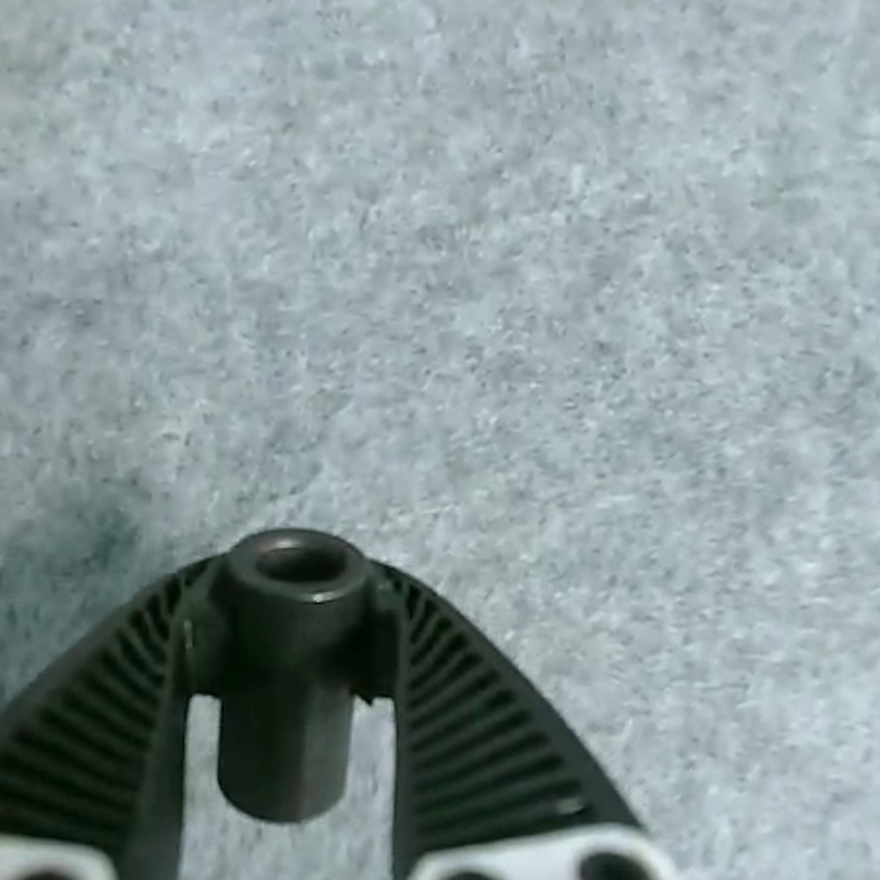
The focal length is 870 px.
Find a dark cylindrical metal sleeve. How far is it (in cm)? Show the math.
Location: (292, 591)
Edge pixels: (275, 821), (297, 530)
Span in pixels = sqrt((297 - 275)^2 + (821 - 530)^2) = 292 px
True span ≈ 3.9 cm
Distance from the camera = focal length * true span / span in pixels = 870 * 3.9 / 292 = 11.6 cm
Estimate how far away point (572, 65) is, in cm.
20.5
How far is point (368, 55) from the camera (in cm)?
20.1
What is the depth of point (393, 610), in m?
0.112
